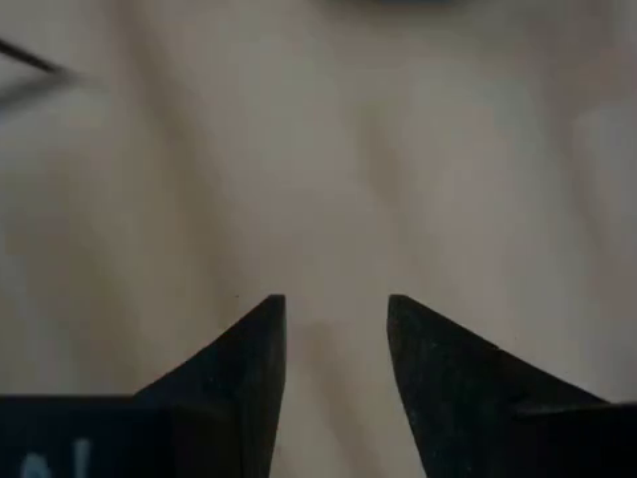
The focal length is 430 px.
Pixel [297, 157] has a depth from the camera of 28.2 cm.
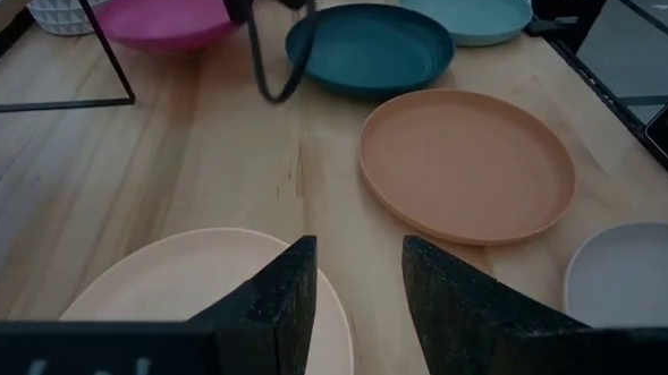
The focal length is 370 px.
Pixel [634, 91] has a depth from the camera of 183.3 cm.
